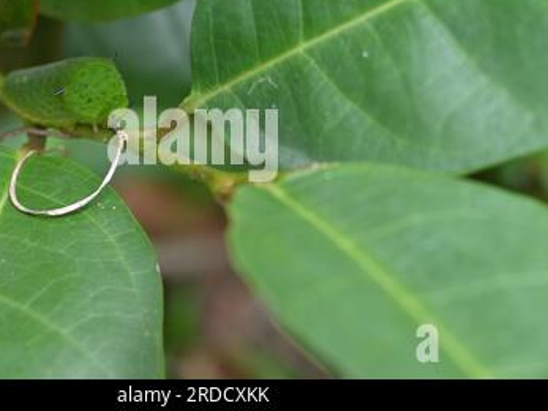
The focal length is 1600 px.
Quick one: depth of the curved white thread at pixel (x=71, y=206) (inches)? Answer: 11.8in
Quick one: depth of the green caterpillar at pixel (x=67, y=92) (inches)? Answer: 12.3in
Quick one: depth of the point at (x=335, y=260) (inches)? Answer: 10.0in
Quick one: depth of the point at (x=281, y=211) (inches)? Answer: 10.6in
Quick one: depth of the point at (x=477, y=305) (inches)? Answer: 9.7in
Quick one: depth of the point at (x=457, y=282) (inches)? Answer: 9.8in
